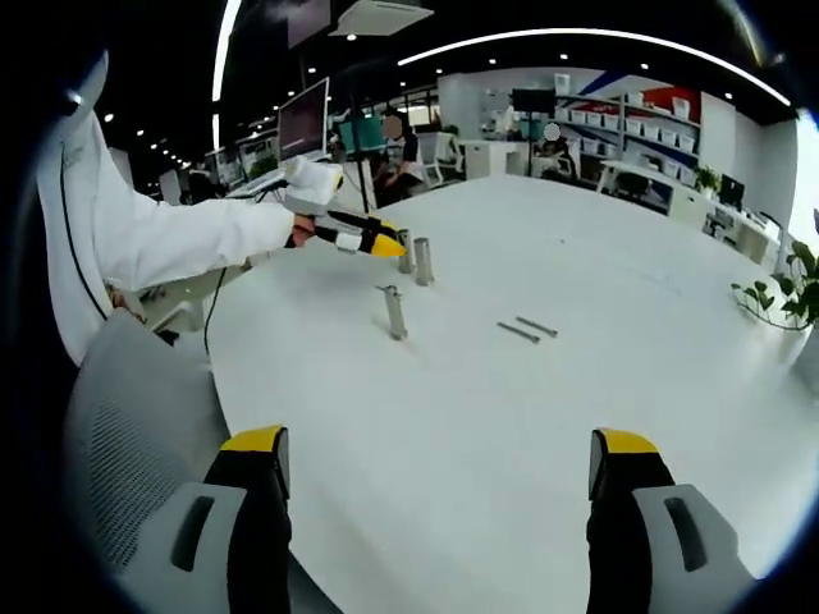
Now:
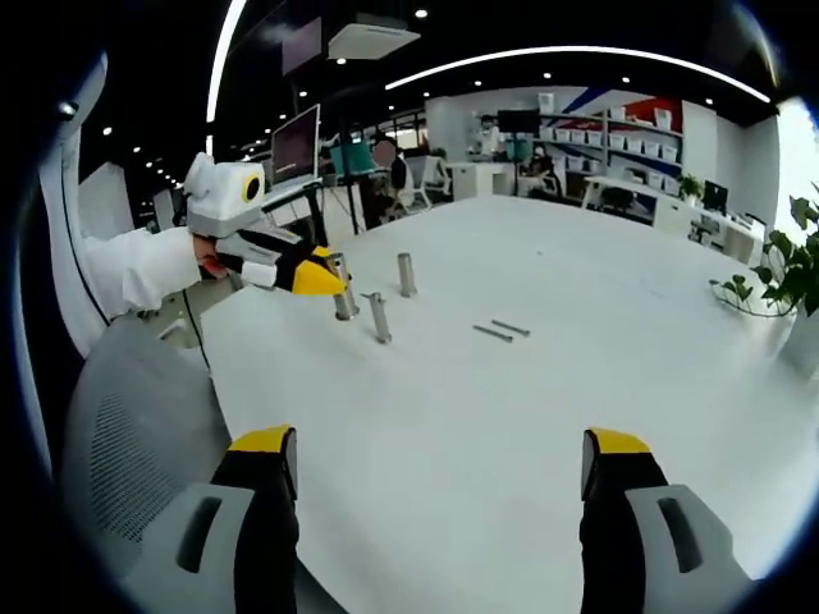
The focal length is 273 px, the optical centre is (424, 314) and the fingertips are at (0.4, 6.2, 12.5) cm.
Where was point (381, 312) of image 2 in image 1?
[397, 307]
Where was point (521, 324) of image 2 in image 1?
[547, 323]
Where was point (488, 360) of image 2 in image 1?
[508, 359]
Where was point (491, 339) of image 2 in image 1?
[515, 338]
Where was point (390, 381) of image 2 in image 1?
[405, 379]
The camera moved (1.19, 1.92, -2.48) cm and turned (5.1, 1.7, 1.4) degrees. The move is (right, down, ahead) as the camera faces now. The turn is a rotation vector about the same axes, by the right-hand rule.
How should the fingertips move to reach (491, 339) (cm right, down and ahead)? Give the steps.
Match in image 1: (515, 338)
Lens distortion: small
Without the rotation = (515, 338) rotated by (-5.1, -1.7, -1.4) degrees = (508, 360)
Parallax in y = 360 - 339 = 21 px
Pixels from centre = 360 - 314 = 46 px
Depth = (focal length * move down - pixels from centre * move ahead) / parallax = (273 * 1.92 - 46 * (-2.48)) / 21 = (524.16 - (-114.08)) / 21 = 638.24 / 21 = 30.4 cm
Right of the camera ≈ 7.6 cm
Down from the camera ≈ 2.9 cm
From the fingertips = (right, down, depth) - fingertips = (7.6, 2.9, 30.4) - (0.4, 6.2, 12.5) = (7.2, -3.3, 17.9) cm
Between the fingers? no
